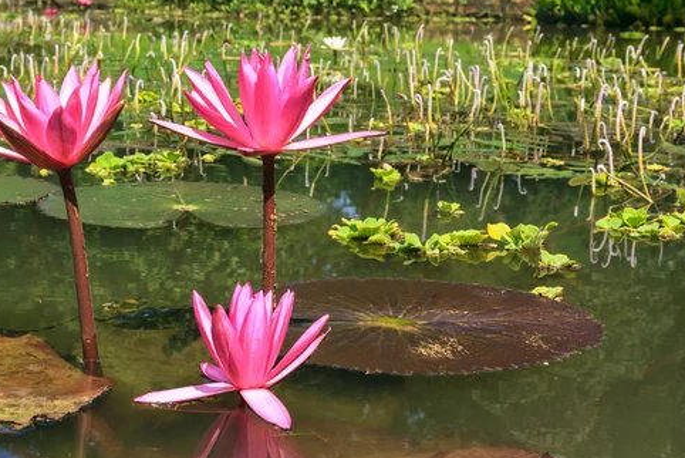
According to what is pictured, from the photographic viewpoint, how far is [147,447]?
2.21 m

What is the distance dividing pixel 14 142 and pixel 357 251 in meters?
1.65

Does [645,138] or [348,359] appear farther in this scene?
[645,138]

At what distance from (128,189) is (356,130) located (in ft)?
6.69

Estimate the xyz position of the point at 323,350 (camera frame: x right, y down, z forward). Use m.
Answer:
(-0.04, 0.28, 2.64)

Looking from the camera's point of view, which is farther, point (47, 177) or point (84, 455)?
point (47, 177)

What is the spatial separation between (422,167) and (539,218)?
1.07m

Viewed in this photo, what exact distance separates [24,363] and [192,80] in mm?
727

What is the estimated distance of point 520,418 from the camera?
2.46 m

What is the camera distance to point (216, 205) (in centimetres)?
421

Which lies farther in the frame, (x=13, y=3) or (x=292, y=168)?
(x=13, y=3)

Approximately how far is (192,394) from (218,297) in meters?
0.99

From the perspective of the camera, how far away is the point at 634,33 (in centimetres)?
1507

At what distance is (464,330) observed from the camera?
2804 mm

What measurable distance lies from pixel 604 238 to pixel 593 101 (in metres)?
3.31

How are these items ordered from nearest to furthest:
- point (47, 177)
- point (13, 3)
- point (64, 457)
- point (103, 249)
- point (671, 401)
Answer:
point (64, 457) < point (671, 401) < point (103, 249) < point (47, 177) < point (13, 3)

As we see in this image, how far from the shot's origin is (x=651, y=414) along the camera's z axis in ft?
8.24

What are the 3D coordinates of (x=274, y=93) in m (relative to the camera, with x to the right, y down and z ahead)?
(-0.14, -0.28, 2.35)

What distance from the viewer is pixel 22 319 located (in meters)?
2.98

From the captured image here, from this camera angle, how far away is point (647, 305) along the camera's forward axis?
10.8 ft

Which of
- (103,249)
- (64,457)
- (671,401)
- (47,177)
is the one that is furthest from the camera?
(47,177)

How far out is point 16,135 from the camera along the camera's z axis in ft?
7.47

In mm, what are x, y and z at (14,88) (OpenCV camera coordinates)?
(-692, -296, 2404)
